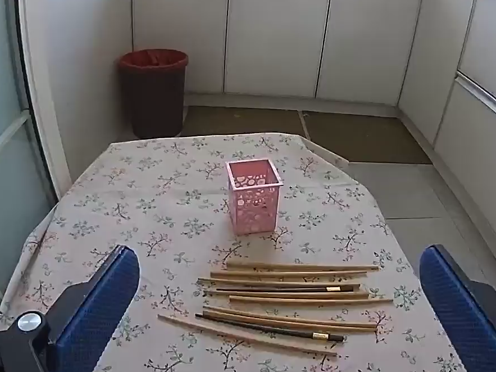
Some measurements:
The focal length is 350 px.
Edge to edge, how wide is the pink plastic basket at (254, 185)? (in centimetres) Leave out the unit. 8
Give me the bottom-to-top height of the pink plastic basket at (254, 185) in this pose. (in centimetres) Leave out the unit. 10
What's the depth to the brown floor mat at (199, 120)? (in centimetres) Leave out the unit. 143
